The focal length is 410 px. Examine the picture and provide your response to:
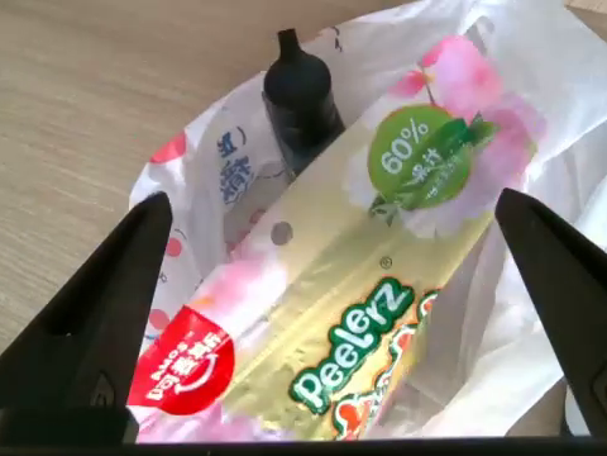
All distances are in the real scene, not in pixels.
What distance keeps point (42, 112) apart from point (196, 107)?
0.127 meters

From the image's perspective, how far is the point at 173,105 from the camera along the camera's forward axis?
12.26 inches

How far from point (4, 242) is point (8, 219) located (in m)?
0.017

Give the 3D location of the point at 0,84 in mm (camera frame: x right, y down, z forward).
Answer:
(-250, -119, 335)

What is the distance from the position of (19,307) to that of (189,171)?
16.9 cm

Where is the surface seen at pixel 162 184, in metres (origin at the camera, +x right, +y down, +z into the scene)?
(-0.073, -0.023, 0.212)

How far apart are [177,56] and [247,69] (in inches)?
2.32

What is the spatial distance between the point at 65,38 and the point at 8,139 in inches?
3.85

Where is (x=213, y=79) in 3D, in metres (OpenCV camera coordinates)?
(-0.069, -0.114, 0.314)

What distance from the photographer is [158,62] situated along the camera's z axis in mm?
324

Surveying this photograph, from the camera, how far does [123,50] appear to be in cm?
33.1

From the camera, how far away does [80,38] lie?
1.113ft

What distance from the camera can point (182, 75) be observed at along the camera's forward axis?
318mm

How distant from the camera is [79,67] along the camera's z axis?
1.086ft

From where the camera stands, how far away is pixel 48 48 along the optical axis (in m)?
0.340

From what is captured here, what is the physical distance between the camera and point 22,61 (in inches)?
13.34

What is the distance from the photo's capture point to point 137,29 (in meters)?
0.335
